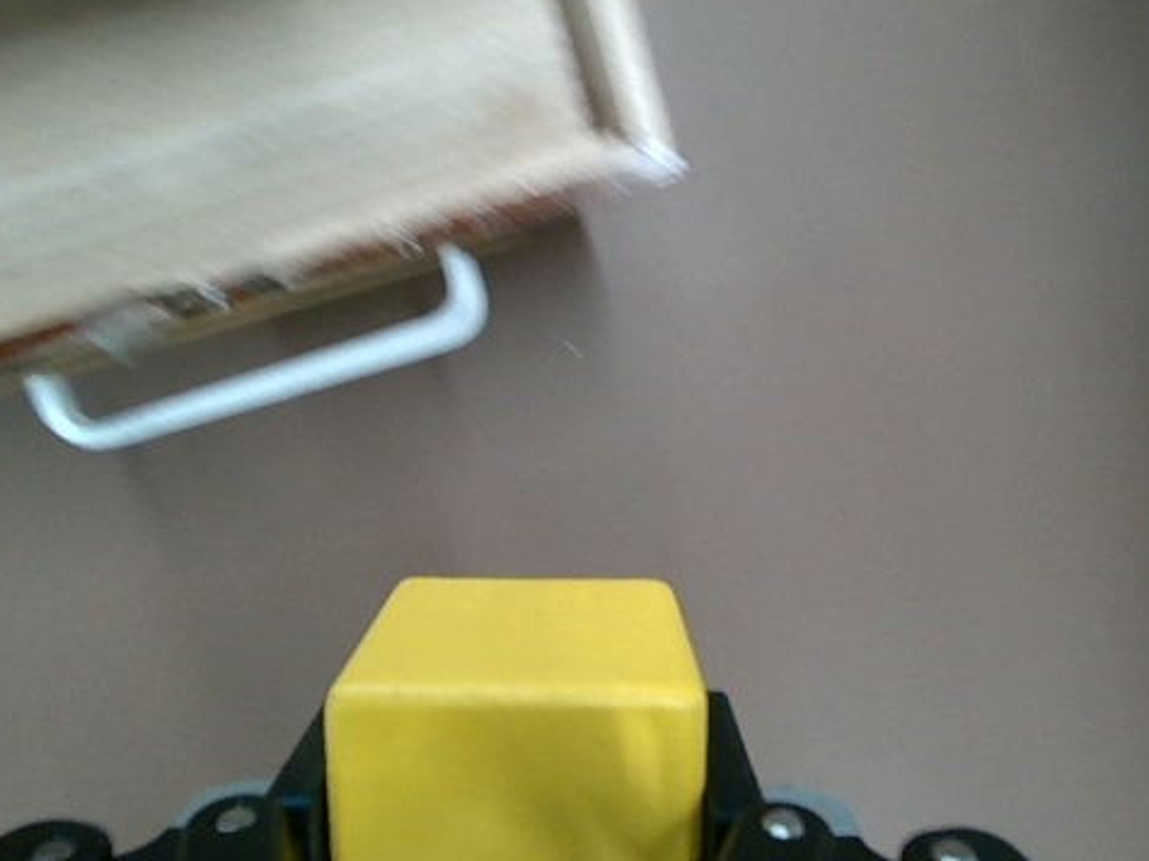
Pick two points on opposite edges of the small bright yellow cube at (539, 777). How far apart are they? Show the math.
Actual size ≈ 4.9 cm
Opposite edges: (330, 777), (702, 777)
Size in pixels = 702 - 330 = 372 px
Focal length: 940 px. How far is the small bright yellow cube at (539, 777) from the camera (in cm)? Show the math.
Depth = focal length × actual size / size in pixels = 940 × 4.9 / 372 = 12.4 cm
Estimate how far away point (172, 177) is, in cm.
36.1
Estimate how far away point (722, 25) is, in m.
0.50
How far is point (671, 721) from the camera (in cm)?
12.1
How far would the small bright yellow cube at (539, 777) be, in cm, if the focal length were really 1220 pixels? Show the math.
Depth = focal length × actual size / size in pixels = 1220 × 4.9 / 372 = 16.1 cm
